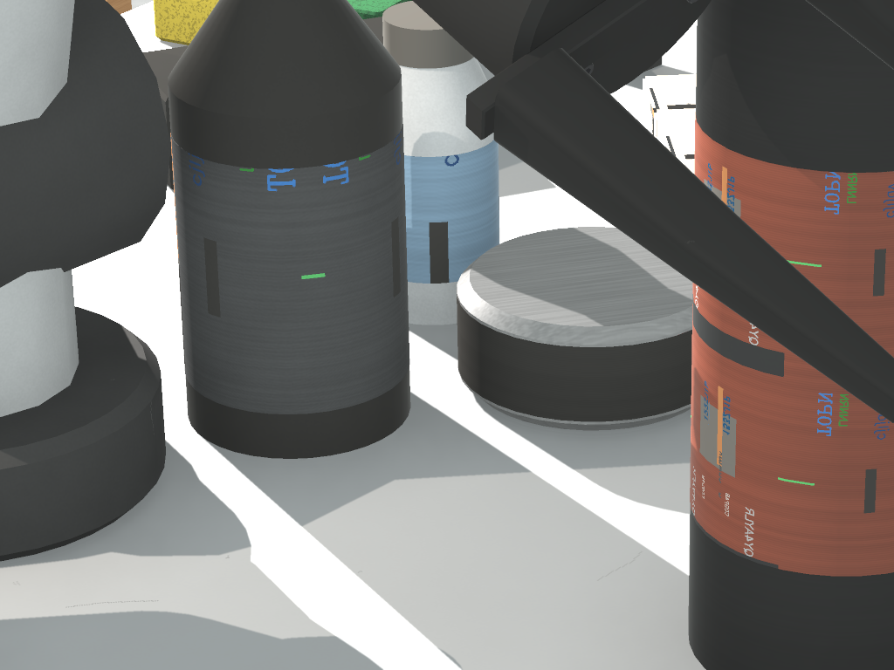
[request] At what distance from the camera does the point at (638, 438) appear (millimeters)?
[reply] 958
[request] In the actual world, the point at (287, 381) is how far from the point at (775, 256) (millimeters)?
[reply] 314
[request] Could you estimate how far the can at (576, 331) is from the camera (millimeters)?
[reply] 948
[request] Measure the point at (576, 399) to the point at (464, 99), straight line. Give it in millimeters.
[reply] 115
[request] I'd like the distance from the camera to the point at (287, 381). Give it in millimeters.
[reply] 939
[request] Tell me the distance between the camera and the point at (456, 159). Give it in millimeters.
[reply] 1012
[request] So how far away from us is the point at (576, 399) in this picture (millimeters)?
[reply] 955
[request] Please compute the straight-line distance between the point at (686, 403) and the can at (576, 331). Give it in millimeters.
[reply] 45
